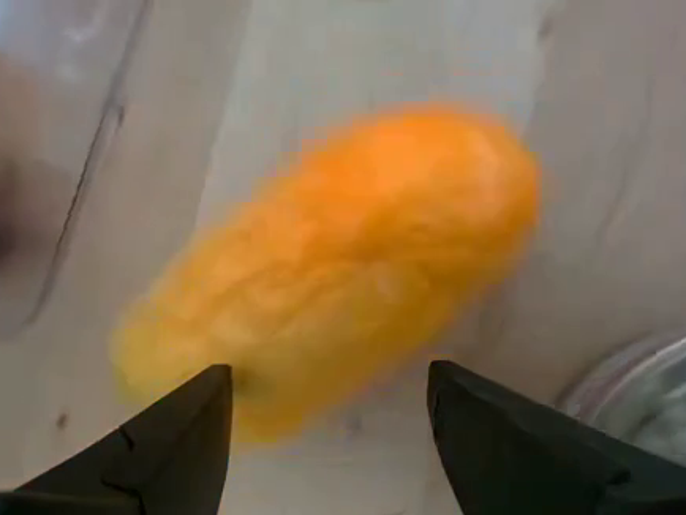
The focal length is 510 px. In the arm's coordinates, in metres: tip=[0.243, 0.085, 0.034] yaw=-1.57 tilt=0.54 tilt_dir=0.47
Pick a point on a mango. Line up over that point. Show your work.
Mango: at (327, 263)
Where the gripper would land: (334, 377)
Error right in the picture ≈ 0.001 m
Error up in the picture ≈ 0.025 m
Picture right, in the arm's axes = (cos(yaw), sin(yaw)) = (cos(-1.57), sin(-1.57)) = (0.001, -1.000)
Picture up, in the arm's axes = (-sin(yaw), cos(yaw)) = (1.000, 0.001)
Move = error right · picture right + error up · picture up = 0.001 · (0.001, -1.000) + 0.025 · (1.000, 0.001) = (0.025, -0.001) m
Target = tip + move = (0.243, 0.085) + (0.025, -0.001) = (0.268, 0.084) m
Distance to move = √(0.025² + (-0.001)²) = 0.025 m
Lined up already (within 0.02 m)? 0.025 ≥ 0.02, so no
